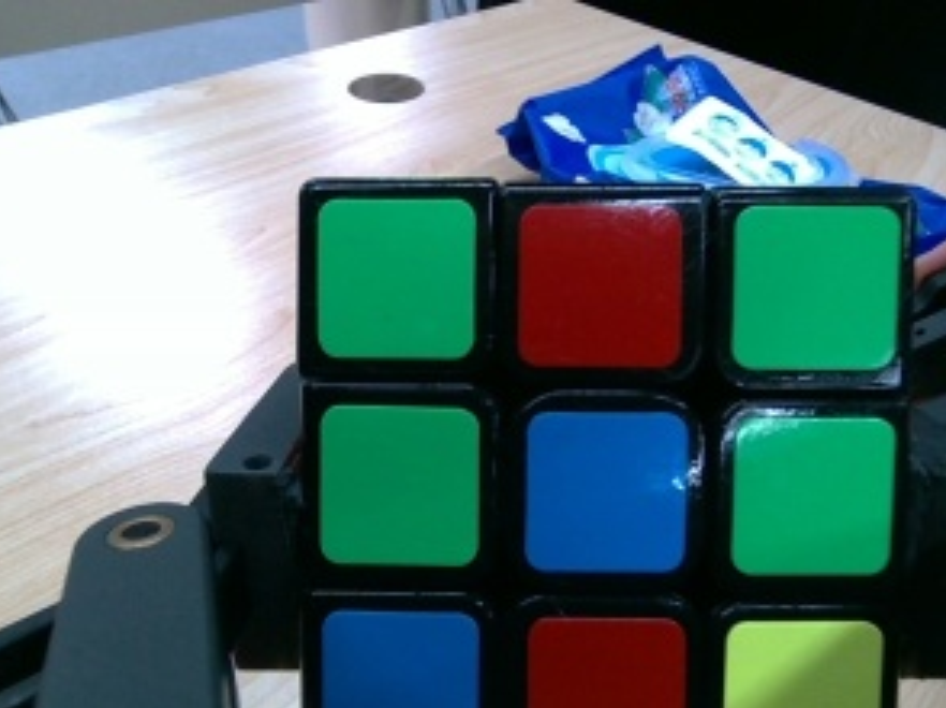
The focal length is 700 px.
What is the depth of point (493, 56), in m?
0.505
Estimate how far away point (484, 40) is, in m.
0.526
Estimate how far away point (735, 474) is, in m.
0.071
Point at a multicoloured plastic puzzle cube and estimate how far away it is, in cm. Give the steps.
Pixel: (603, 358)
Edge pixels: (304, 474), (905, 474)
Span in the image = 905 - 304 = 601 px
Real span ≈ 6.2 cm
Distance = focal length × real span / span in the image = 700 × 6.2 / 601 = 7.2 cm
